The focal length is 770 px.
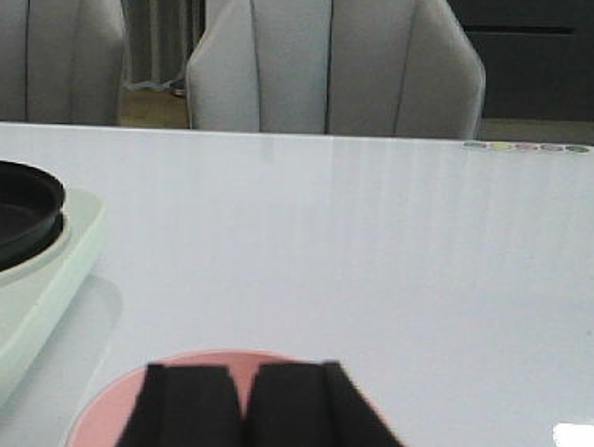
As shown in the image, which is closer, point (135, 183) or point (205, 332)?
point (205, 332)

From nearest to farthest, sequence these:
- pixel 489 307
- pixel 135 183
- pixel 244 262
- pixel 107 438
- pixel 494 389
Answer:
pixel 107 438 → pixel 494 389 → pixel 489 307 → pixel 244 262 → pixel 135 183

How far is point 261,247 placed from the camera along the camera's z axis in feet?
2.09

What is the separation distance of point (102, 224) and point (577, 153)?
0.61 metres

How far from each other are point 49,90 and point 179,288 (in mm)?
1185

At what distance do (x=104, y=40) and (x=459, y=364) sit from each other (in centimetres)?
119.5

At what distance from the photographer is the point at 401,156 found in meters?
0.88

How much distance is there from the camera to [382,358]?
1.629 ft

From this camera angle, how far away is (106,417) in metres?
0.34

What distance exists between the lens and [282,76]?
134.3cm

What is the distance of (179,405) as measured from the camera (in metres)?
0.10

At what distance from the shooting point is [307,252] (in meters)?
0.64

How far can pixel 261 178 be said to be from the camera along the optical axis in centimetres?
79.2

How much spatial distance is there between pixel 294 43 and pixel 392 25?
0.17 m

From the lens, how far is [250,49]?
1316 millimetres

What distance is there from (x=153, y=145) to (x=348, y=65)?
573 mm

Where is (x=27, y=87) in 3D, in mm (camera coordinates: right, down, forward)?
(-586, -296, 1642)

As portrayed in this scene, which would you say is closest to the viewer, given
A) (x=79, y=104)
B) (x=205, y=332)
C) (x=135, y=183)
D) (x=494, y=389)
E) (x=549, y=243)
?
(x=494, y=389)

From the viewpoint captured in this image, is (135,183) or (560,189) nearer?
(135,183)

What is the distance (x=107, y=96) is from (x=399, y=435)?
1.23 metres

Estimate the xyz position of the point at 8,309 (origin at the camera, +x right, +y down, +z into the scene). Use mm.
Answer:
(-153, 46, 402)

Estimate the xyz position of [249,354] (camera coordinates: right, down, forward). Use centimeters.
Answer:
(-2.3, 6.4, 37.7)

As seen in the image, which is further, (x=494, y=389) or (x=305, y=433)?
(x=494, y=389)
